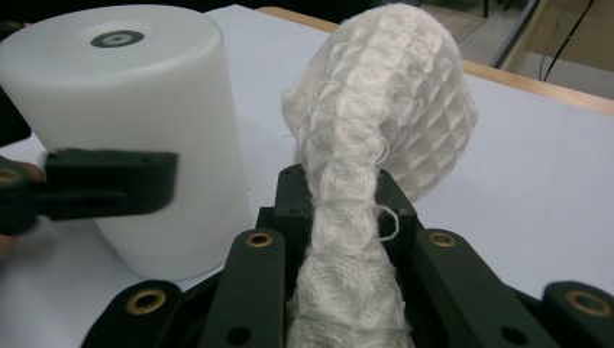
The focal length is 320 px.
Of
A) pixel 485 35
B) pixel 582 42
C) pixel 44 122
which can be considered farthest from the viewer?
pixel 485 35

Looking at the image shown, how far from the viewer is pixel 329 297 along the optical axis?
0.061 metres

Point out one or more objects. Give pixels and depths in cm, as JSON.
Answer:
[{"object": "cloth", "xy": [384, 109], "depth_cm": 8.9}, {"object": "cylinder", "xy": [136, 131], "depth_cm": 12.5}]

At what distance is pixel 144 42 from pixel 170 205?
2.84 inches

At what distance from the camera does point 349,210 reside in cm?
7.2

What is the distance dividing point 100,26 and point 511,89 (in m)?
0.386

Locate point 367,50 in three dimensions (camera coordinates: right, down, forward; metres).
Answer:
(0.020, -0.040, 0.102)

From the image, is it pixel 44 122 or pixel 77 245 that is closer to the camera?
pixel 44 122

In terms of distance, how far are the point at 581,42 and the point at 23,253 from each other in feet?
5.514

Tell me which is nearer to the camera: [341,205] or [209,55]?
[341,205]

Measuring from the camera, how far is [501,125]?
29.8cm

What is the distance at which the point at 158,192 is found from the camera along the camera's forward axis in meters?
0.132

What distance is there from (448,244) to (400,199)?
0.018m

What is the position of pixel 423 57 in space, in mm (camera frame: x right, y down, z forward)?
(39, -39, 104)

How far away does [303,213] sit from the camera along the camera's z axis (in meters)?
0.080

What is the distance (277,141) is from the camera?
27.4 cm

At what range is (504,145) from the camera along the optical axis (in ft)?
0.900

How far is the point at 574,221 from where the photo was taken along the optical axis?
21.5cm
